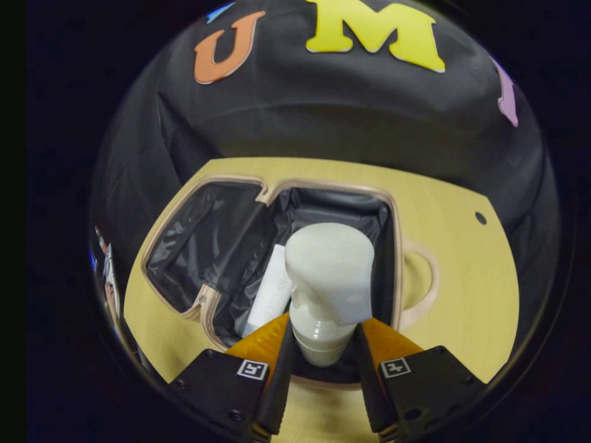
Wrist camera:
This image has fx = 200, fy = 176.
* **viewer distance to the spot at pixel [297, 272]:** 8 centimetres.
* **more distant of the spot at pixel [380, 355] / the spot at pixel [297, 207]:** The spot at pixel [297, 207].
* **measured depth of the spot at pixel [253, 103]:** 48 centimetres.
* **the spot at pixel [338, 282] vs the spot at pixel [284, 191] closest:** The spot at pixel [338, 282].
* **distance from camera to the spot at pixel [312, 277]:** 8 centimetres.
